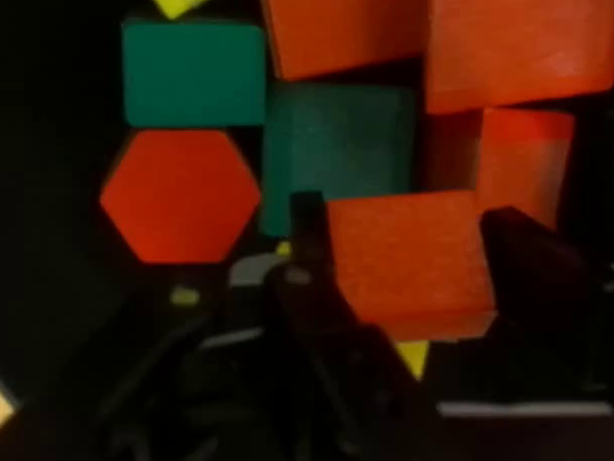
Operator: How much distance separates the camera from point (107, 443) (centimeters)? Leave out the unit.
Robot: 8.9
Operator: How far does point (600, 453) lie from the point of view of this shot (centimeters)? Leave out the unit.
Robot: 9.1
Operator: So how far away from us is point (121, 121) in this picture (centimeters)? Leave out the unit.
Robot: 20.3
Operator: Using depth, how far is the red hexagonal block near (180, 198) from the larger red cube near (529, 7) (centimeters)? Leave out the unit.
Robot: 9.0
